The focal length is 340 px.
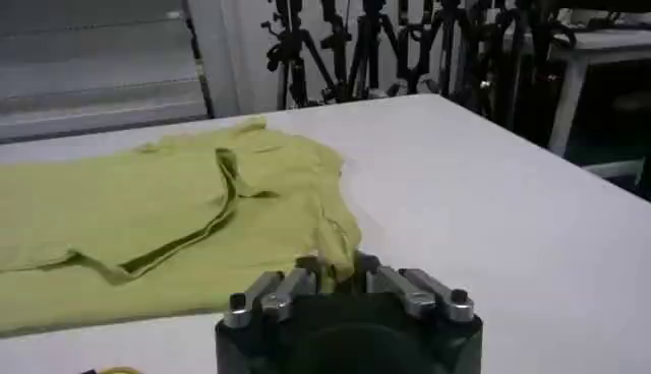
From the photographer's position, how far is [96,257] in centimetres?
25.0

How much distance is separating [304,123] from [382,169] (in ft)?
0.654

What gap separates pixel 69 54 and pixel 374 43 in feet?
3.538

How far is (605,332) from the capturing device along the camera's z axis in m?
0.169

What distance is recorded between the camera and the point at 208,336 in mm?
187

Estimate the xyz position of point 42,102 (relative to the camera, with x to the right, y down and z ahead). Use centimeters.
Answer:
(-97.2, -30.9, 112.7)

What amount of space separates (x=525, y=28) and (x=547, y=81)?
0.193m

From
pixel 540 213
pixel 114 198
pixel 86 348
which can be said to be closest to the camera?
pixel 86 348

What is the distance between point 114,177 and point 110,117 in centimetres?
69.3

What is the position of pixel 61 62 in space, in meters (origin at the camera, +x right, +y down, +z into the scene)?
(-0.961, -0.469, 1.194)

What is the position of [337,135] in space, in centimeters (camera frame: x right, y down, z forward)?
(1.0, -7.8, 45.3)

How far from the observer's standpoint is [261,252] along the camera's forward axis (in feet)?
0.810

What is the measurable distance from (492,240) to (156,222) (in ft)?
0.893

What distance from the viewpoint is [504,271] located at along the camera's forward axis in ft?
0.695

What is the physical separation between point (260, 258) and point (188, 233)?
7.1 centimetres

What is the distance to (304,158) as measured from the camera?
0.386 meters

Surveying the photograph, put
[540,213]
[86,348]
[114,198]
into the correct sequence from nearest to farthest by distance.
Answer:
[86,348] < [540,213] < [114,198]

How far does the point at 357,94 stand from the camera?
1122mm

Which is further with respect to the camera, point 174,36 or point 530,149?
point 174,36

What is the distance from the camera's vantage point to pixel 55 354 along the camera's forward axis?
185mm

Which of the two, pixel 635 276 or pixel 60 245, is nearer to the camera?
pixel 635 276

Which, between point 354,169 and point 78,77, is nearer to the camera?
point 354,169

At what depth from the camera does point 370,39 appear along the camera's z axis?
1093mm
